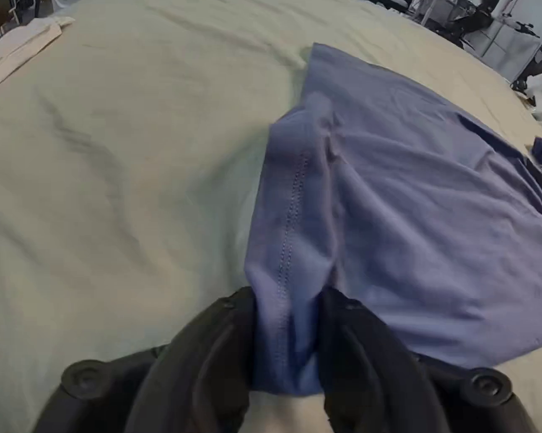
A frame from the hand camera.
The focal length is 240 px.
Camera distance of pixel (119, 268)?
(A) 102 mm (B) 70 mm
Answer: (A)
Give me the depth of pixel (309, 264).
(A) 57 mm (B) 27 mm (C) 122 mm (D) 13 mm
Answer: (C)
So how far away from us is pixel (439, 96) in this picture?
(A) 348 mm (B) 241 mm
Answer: (B)
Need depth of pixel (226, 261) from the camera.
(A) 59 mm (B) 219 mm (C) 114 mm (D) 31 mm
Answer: (C)
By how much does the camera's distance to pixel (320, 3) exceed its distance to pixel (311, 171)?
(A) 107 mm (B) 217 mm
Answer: (B)
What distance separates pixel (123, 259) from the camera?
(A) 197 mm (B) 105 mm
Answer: (B)
